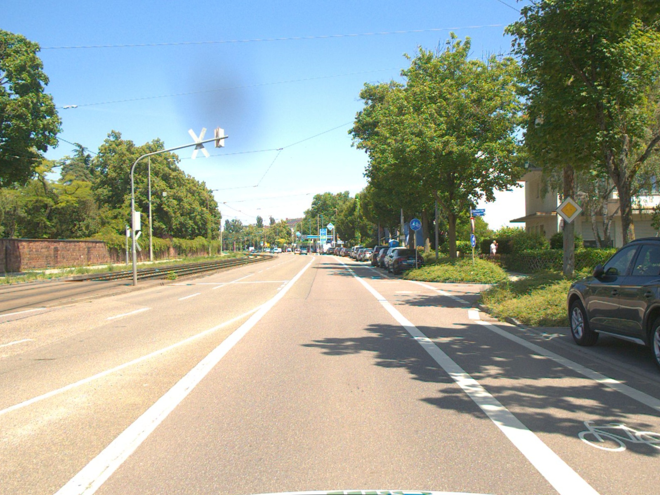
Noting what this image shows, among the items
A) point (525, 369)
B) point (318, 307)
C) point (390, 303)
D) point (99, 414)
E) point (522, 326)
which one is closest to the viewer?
point (99, 414)

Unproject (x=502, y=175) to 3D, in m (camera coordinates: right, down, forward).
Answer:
(9.37, -3.75, 36.02)

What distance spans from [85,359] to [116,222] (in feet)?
208

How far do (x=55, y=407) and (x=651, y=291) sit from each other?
706cm

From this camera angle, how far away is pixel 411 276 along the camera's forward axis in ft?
112

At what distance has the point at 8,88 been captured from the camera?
118 ft

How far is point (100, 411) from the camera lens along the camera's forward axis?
6.44 meters

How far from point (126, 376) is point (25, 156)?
31.8m

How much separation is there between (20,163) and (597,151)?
1185 inches

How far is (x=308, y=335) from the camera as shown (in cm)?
1186

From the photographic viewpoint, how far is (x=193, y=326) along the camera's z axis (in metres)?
13.6

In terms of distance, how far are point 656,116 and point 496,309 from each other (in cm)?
625

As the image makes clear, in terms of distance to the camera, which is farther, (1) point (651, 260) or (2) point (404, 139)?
(2) point (404, 139)

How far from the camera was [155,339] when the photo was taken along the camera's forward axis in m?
11.7

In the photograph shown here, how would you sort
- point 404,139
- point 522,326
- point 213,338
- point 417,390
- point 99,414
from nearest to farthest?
point 99,414 < point 417,390 < point 213,338 < point 522,326 < point 404,139

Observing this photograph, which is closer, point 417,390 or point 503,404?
point 503,404

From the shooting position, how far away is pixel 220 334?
12042 millimetres

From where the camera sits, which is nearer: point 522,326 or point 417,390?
point 417,390

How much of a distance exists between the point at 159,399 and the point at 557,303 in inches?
408

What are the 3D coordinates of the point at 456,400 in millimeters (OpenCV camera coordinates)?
(1304, 1496, 6823)

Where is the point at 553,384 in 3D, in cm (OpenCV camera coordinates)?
(258, 151, 763)

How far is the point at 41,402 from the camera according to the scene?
6.89 meters

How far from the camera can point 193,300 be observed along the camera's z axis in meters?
20.7
